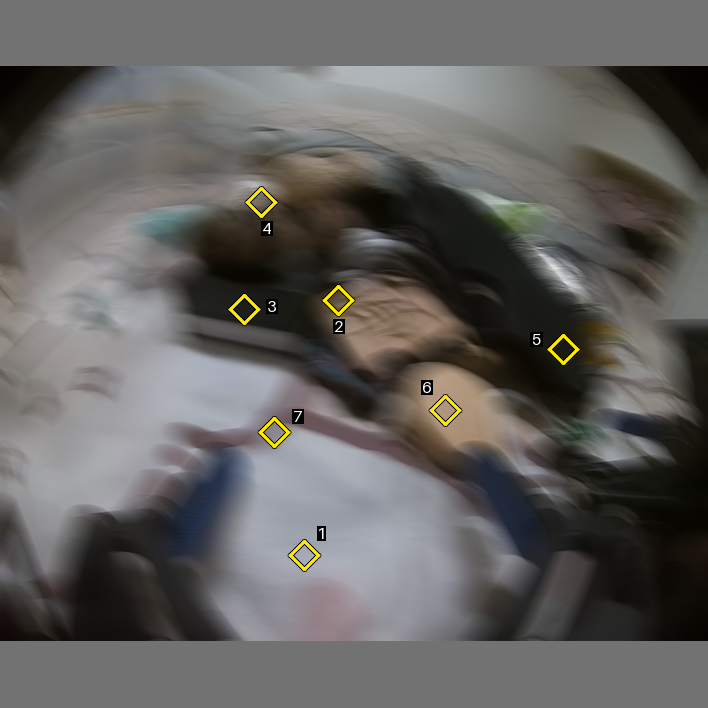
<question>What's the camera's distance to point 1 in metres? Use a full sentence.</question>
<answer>The range from the camera to point 1 is 0.092 meters.</answer>
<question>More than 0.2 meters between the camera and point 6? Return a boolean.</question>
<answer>false</answer>
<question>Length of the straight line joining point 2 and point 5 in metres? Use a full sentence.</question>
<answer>The real-world distance between point 2 and point 5 is approximately 0.171 meters.</answer>
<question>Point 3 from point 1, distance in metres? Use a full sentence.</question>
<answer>From point 3 to point 1 it is 0.134 meters.</answer>
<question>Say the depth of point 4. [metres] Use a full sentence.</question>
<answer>Measured from the camera, point 4 is 0.293 meters away.</answer>
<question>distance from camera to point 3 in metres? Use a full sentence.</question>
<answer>The z-distance from the camera to point 3 is 0.150 meters.</answer>
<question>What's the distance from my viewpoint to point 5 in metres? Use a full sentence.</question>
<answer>Seen from the camera, point 5 lies at a depth of 0.158 meters.</answer>
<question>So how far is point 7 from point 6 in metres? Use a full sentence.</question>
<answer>The Euclidean distance from point 7 to point 6 measures 0.090 meters.</answer>
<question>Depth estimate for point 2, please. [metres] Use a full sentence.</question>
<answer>Seen from the camera, point 2 lies at a depth of 0.176 meters.</answer>
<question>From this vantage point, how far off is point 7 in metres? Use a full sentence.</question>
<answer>Point 7 appears at a camera distance of 0.132 meters.</answer>
